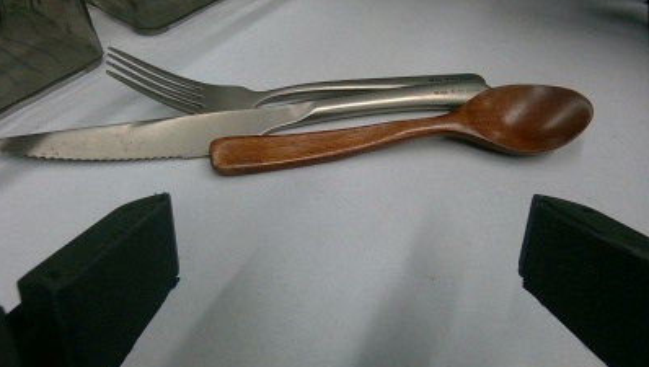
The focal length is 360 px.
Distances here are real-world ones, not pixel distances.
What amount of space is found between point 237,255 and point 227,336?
27mm

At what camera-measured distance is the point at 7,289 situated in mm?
106

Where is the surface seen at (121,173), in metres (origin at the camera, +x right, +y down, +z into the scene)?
(-0.080, -0.004, 0.136)

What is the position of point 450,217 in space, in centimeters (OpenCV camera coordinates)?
(5.2, 1.4, 14.7)

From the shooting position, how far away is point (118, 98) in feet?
0.523

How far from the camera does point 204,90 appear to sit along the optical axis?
16.5cm

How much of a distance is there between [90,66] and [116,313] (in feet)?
0.494

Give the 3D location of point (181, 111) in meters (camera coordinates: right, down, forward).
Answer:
(-0.062, -0.031, 0.152)

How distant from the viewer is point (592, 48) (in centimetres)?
25.8

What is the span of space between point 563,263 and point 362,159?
9.7 centimetres

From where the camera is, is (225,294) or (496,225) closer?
(225,294)

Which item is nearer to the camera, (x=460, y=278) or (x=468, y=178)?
(x=460, y=278)

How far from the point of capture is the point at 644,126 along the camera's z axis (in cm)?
20.8

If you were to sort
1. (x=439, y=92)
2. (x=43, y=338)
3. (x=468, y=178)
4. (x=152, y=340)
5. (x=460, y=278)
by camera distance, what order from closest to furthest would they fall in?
(x=43, y=338)
(x=152, y=340)
(x=460, y=278)
(x=468, y=178)
(x=439, y=92)

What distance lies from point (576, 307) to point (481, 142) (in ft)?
0.361

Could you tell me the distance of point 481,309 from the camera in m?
0.126

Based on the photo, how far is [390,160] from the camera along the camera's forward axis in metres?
0.162

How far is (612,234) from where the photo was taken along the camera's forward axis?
66 millimetres

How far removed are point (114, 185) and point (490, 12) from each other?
10.99 inches

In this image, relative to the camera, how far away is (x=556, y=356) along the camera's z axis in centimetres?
12.0

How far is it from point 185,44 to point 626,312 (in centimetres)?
20.6

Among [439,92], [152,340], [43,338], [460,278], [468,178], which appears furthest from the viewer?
[439,92]

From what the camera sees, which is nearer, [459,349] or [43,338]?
[43,338]
